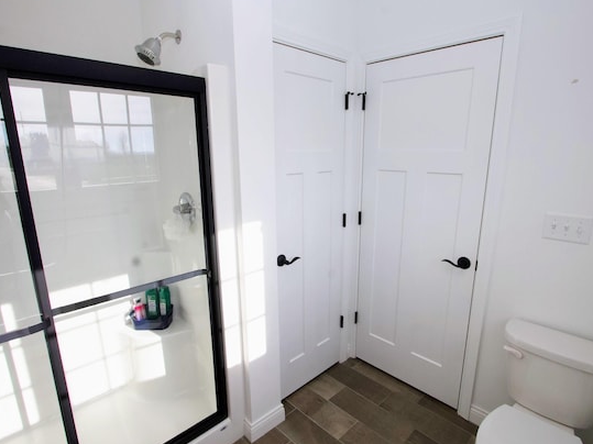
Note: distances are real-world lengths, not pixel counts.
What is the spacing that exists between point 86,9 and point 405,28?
1.77 m

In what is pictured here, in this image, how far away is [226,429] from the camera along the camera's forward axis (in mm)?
1691

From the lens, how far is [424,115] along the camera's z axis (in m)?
1.80

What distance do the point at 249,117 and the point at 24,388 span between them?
188cm

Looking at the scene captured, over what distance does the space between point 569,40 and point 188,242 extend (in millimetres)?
2006

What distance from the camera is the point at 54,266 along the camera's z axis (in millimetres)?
1846

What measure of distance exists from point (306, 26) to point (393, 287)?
1651mm

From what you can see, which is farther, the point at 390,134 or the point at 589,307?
the point at 390,134

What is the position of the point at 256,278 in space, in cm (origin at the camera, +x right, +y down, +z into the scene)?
(-20, 29, 162)

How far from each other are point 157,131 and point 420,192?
1562 millimetres

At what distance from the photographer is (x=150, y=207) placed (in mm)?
1996

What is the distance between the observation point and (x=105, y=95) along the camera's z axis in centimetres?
164

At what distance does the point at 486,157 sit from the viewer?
1598 mm

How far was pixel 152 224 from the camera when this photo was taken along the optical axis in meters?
2.00

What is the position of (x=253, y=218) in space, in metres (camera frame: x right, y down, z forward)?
(-0.21, -0.02, 1.55)

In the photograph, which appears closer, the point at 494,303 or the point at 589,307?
the point at 589,307

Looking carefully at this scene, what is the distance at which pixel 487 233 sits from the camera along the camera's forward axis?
1.63 metres

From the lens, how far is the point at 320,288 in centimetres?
213

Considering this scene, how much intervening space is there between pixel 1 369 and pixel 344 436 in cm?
186

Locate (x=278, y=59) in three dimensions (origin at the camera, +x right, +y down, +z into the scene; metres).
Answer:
(-0.09, -0.84, 1.65)

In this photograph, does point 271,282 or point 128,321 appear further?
point 128,321

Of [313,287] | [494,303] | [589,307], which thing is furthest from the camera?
[313,287]

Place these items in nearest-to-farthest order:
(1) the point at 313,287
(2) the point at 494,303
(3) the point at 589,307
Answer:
(3) the point at 589,307 < (2) the point at 494,303 < (1) the point at 313,287
